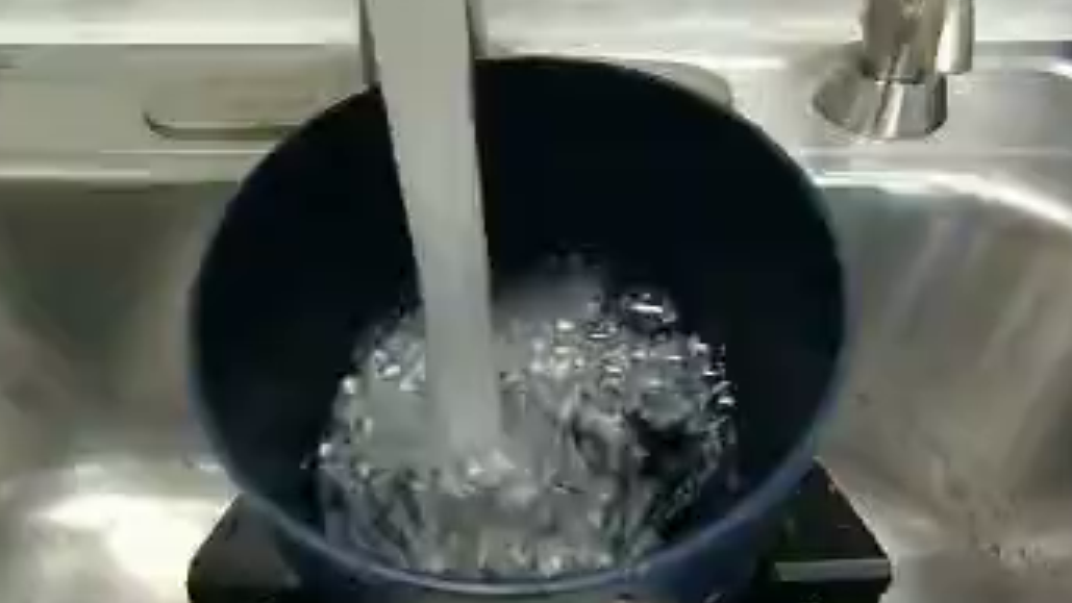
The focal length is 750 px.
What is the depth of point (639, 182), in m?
0.130
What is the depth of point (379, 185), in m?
0.129
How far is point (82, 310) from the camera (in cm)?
36.3
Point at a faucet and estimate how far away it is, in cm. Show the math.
Location: (886, 95)
Edge pixels: (864, 32), (963, 71)
Size in pixels = √((963 - 864)² + (71 - 32)²) = 106 px
Real size ≈ 4.0 cm
Depth = focal length · real size / size in pixels = 750 · 4.0 / 106 = 28.3 cm
